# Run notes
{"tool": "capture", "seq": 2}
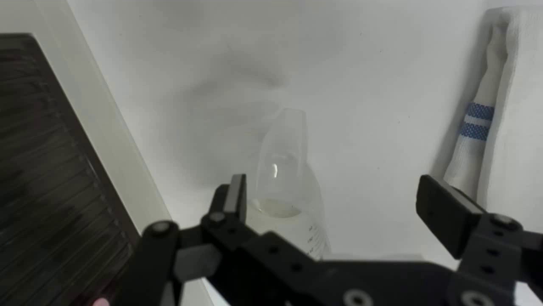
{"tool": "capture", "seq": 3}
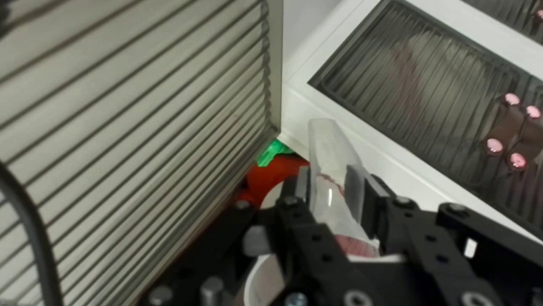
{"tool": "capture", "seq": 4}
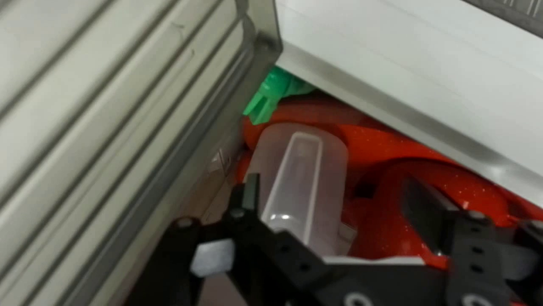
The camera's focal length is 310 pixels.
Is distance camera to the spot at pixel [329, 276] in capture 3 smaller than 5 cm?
no

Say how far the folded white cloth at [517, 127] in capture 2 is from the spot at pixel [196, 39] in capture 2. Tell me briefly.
About 24.3 cm.

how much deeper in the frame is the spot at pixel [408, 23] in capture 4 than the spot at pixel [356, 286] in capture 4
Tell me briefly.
Roughly 6.8 cm.

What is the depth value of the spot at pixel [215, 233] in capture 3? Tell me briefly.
The depth is 10.6 cm.

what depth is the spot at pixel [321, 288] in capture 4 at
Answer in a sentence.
The camera is 7.5 cm from the spot at pixel [321, 288] in capture 4.

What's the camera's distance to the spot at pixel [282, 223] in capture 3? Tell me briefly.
It's 11.5 cm away.

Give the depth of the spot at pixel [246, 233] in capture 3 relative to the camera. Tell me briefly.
10.9 cm, roughly.

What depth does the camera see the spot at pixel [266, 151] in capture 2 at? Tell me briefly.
It's 25.7 cm away.

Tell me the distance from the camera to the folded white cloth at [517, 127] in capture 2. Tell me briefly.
22.1 cm from the camera.

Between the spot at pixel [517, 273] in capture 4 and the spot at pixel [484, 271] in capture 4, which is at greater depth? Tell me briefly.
The spot at pixel [517, 273] in capture 4 is further.

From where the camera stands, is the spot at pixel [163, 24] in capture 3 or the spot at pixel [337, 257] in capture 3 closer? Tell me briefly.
Looks like the spot at pixel [337, 257] in capture 3.

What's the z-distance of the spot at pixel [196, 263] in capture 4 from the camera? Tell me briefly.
Looks like 10.9 cm.

